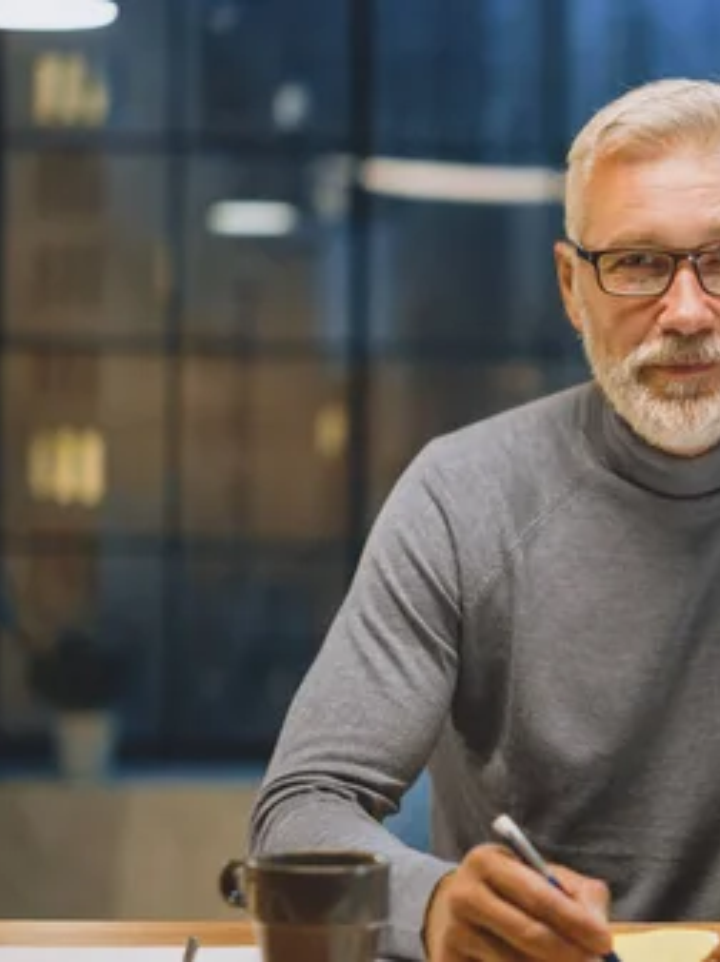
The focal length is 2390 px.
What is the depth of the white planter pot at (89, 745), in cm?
518.4
